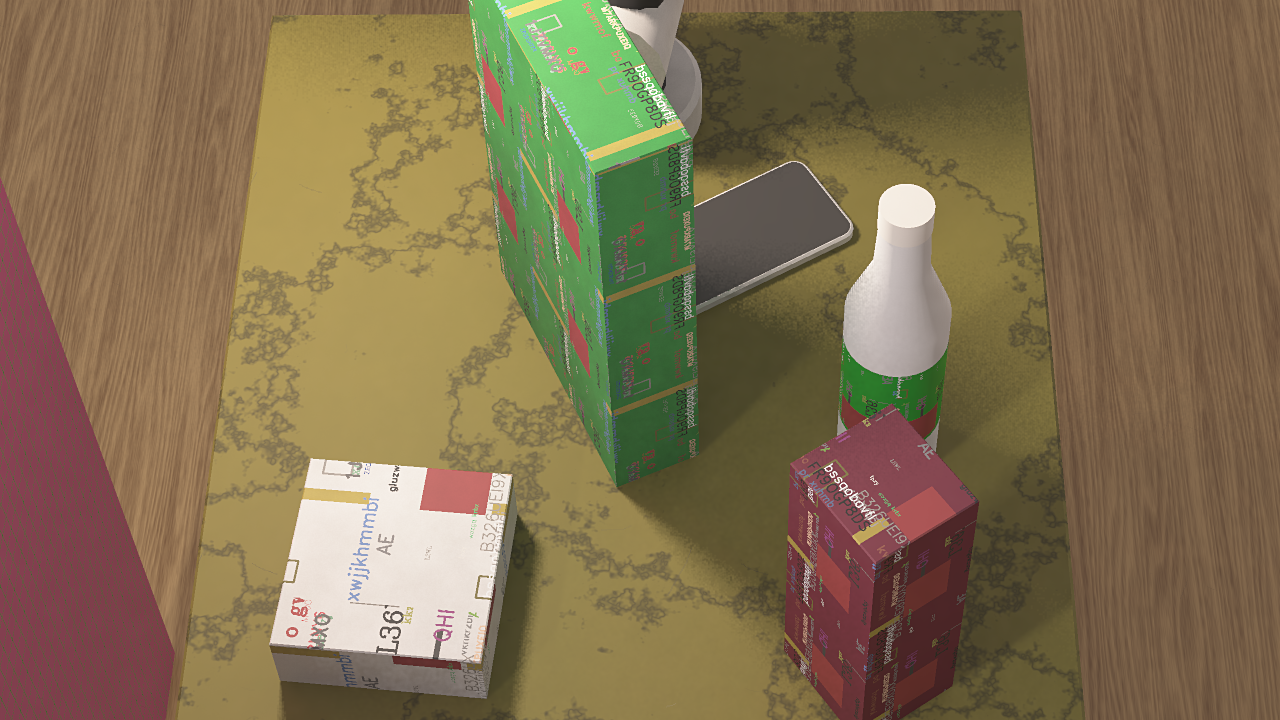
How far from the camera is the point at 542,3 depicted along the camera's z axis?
53.89 inches

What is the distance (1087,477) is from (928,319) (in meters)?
1.263

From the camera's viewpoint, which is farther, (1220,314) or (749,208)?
(1220,314)

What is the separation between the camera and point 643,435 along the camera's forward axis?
150.9 centimetres

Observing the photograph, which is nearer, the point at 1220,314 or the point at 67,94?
the point at 1220,314

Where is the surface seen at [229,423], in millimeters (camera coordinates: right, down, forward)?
(-252, 39, 1577)

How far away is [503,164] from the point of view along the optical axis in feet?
4.949

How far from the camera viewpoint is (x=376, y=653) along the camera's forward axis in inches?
56.37

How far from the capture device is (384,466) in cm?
150.3

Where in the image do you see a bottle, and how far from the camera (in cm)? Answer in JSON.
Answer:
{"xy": [897, 321], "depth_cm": 141.1}

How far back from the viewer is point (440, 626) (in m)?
1.440

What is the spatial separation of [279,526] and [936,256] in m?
0.448

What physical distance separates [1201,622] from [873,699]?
1.212 meters

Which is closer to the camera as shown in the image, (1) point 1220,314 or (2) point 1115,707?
(2) point 1115,707

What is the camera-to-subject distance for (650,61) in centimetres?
159.3

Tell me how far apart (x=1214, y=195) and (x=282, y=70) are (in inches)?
55.38

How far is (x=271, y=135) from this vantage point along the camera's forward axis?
1710 millimetres

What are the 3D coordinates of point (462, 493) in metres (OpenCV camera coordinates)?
(-0.103, 0.077, 1.490)
